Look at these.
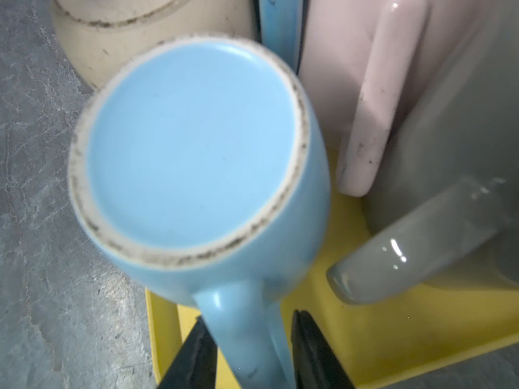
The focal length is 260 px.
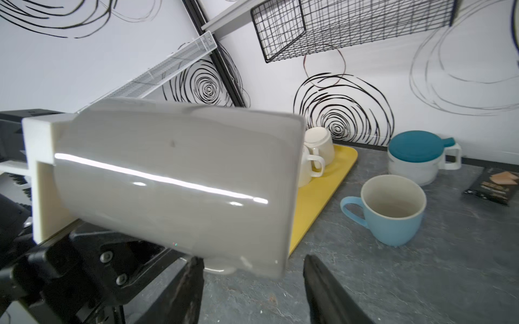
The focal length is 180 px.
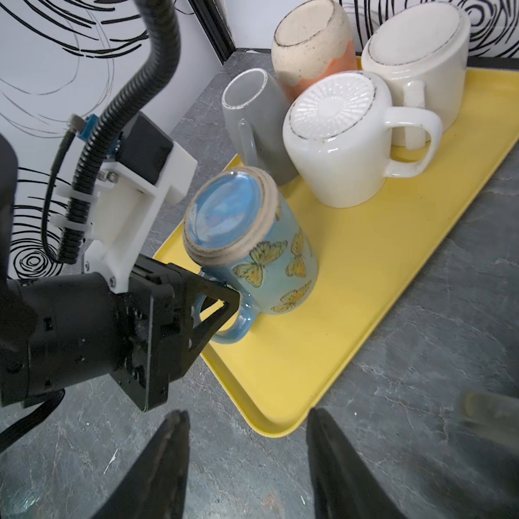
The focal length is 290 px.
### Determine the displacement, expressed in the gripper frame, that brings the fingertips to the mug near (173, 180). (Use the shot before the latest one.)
Left 3.2 centimeters / up 4.7 centimeters / forward 0.2 centimeters

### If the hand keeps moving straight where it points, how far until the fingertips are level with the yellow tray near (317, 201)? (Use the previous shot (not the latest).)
29.7 centimeters

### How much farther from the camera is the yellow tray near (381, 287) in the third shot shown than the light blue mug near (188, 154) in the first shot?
19.3 centimeters

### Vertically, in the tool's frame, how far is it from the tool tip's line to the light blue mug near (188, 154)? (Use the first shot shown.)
Up 6.5 centimeters

